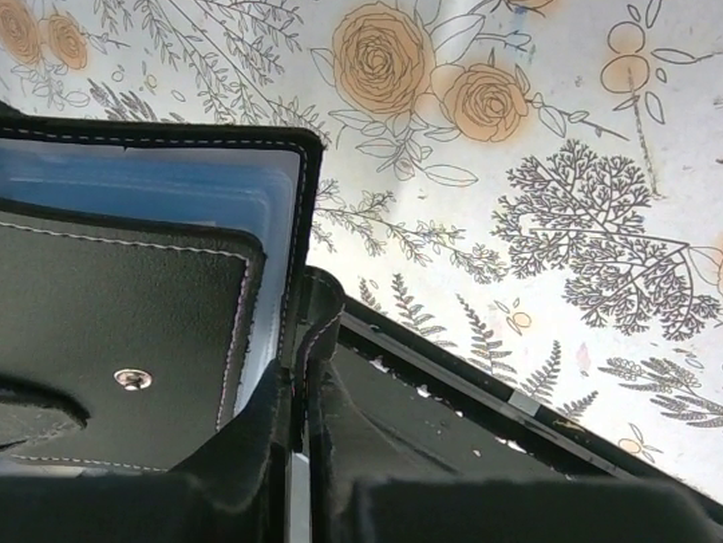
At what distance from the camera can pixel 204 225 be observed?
104 millimetres

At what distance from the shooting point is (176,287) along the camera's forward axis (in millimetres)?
110

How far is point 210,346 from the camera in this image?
0.124 meters

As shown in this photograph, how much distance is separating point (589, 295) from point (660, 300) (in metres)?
0.023

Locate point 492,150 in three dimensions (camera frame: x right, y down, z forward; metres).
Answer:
(0.045, -0.042, 0.212)

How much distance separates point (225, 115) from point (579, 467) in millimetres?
231

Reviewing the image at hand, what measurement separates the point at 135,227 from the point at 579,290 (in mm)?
175

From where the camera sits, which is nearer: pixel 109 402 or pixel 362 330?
pixel 109 402

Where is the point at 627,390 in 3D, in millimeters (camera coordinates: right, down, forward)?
(106, 48, 240)

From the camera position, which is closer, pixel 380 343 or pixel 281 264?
pixel 281 264

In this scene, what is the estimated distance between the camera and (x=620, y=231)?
0.206 m

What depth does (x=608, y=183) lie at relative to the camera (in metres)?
0.199

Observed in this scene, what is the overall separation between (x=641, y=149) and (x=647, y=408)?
109mm

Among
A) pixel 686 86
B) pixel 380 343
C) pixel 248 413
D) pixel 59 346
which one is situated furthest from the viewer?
pixel 380 343

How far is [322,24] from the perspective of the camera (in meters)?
0.215

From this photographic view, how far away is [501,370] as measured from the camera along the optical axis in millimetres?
266

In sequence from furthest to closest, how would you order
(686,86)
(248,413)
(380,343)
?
(380,343) → (686,86) → (248,413)

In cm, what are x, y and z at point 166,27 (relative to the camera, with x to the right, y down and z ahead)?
(-8.5, -10.6, 24.9)

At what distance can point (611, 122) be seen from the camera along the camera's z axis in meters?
0.189

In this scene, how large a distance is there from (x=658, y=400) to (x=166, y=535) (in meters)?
0.244

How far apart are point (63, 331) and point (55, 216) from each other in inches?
1.32

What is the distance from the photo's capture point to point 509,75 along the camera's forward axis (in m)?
0.195

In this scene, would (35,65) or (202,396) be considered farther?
(35,65)
